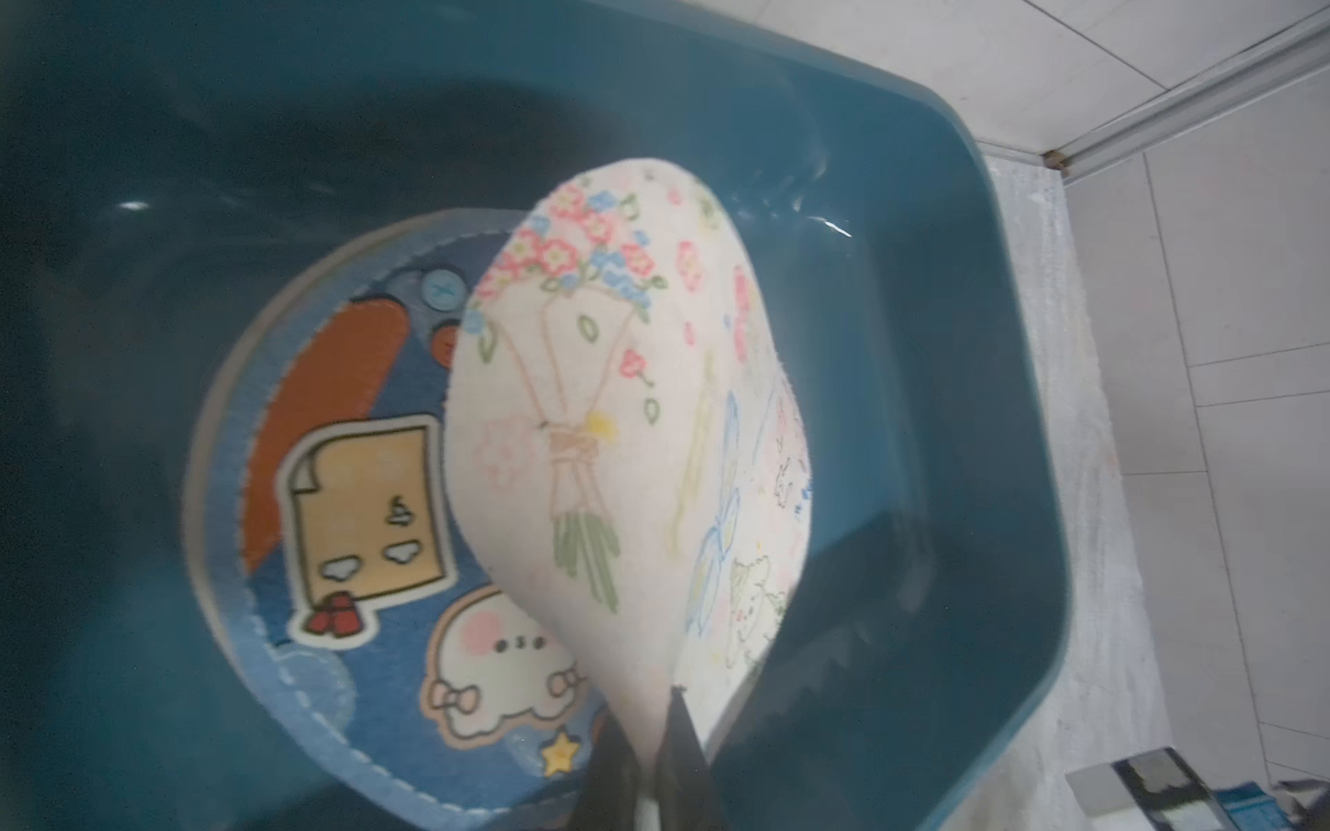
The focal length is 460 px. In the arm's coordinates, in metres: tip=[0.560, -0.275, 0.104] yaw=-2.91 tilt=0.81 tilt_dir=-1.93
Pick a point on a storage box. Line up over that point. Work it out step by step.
Storage box: at (1007, 373)
Where the gripper would land: (652, 690)
Gap right in the image ~ 0.198 m
Gap up in the image ~ 0.093 m
Image right, in the arm's axes = (cos(yaw), sin(yaw)) = (cos(-2.91), sin(-2.91)) = (-0.973, -0.230)
Image up, in the arm's axes = (-sin(yaw), cos(yaw)) = (0.230, -0.973)
Move = gap right * image right + gap up * image up = 0.198 * (-0.973, -0.230) + 0.093 * (0.230, -0.973) = (-0.171, -0.136) m
New position = tip + move = (0.560, -0.275) + (-0.171, -0.136) = (0.389, -0.411) m
Length of the move = sqrt((-0.171)**2 + (-0.136)**2) = 0.218 m
Lined up before moving (within 0.02 m)? 0.218 >= 0.02, so no
